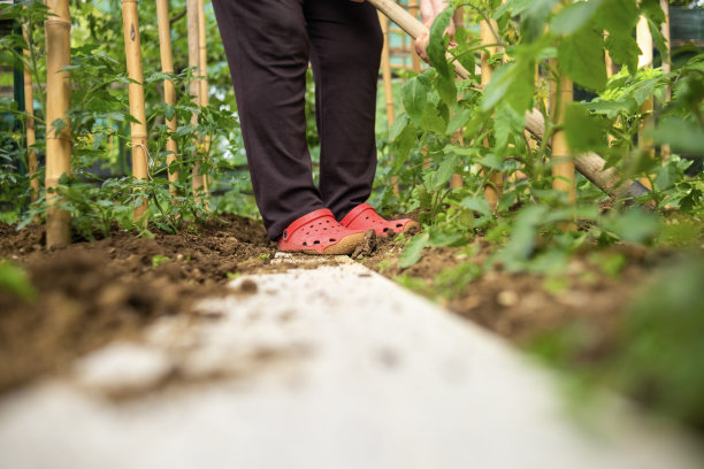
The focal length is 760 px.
### Is the garden stake at <487, 72> or is the green leaf at <440, 43> the farther one from the camera?
The garden stake.

### Checking: how far is the green leaf at <440, 43> from the shoe sole at <338, 246> (m)? No need to be exact.
0.7 m.

